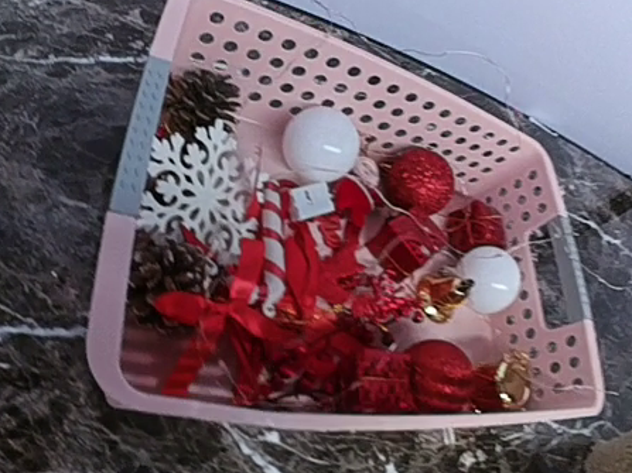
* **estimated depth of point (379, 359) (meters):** 0.247
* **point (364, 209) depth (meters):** 0.315
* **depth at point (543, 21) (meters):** 0.460
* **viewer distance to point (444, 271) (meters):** 0.345
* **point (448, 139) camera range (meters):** 0.339
